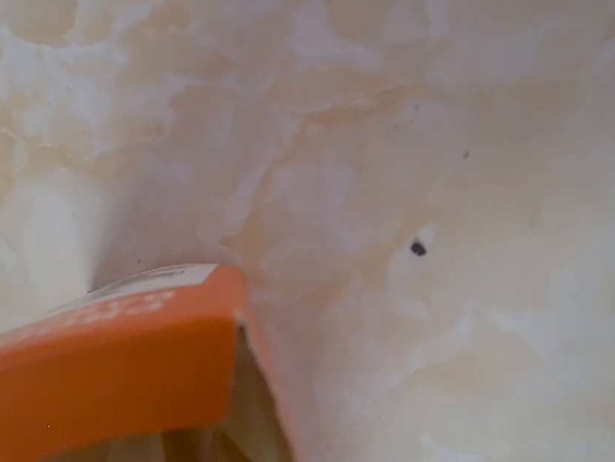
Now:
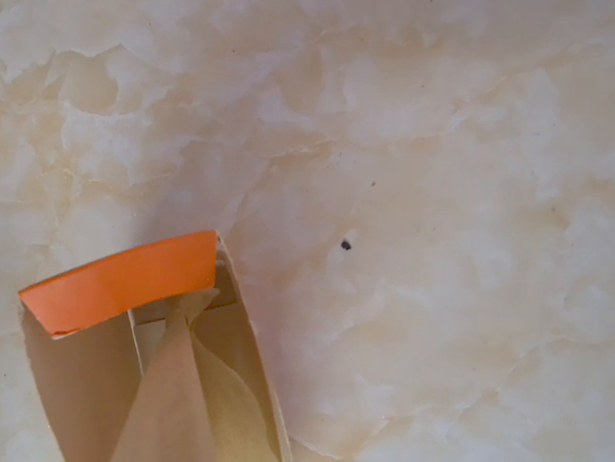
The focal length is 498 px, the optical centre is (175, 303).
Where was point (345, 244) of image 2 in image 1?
[417, 247]
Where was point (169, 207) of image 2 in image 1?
[154, 187]
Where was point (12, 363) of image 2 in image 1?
out of view
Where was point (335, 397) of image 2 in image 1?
out of view
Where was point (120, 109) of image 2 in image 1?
[81, 37]
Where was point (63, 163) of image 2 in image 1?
[1, 120]
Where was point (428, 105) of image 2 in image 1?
[562, 29]
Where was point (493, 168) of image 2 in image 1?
out of view
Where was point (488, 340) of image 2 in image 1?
out of view
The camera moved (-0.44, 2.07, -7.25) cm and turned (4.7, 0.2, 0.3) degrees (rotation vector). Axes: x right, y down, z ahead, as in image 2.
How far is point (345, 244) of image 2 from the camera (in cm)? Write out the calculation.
Same point in image 1: (417, 247)
Lens distortion: small
Corrected for the turn = (417, 247) rotated by (-4.7, -0.2, -0.3) degrees = (413, 287)
Parallax in x = 413 - 345 = 68 px
Pixels from centre = 413 - 175 = 238 px
Depth = (focal length × move right - pixels from centre × move ahead) / parallax = (498 × (-0.44) - 238 × (-7.25)) / 68 = (-219.12 - (-1725.5)) / 68 = 1506.38 / 68 = 22.2 cm
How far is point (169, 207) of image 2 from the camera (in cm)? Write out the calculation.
Same point in image 1: (154, 187)
Lens distortion: small, but non-square pixels can throw off triangulation
Estimated depth ≈ 23.4 cm
